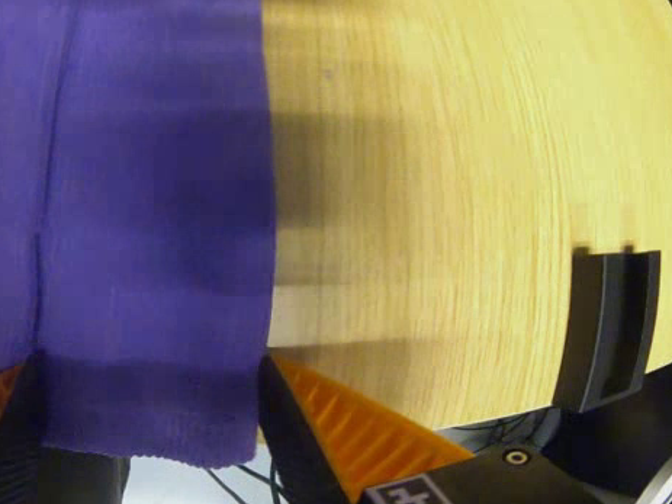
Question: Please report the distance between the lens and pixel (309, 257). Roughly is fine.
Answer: 15 cm or so.

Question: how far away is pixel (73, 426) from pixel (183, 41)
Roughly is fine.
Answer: Close to 15 cm.

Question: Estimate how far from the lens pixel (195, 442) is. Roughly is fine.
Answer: Depth: 14 cm.

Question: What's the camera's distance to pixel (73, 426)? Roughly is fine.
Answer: Looks like 12 cm.

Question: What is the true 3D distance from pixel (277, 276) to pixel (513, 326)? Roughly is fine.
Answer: Estimated: 10 cm.

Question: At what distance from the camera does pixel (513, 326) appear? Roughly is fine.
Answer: Looks like 18 cm.

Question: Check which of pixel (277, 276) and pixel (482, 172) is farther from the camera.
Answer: Pixel (482, 172), it's more distant.

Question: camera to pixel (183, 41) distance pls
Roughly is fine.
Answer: About 14 cm.

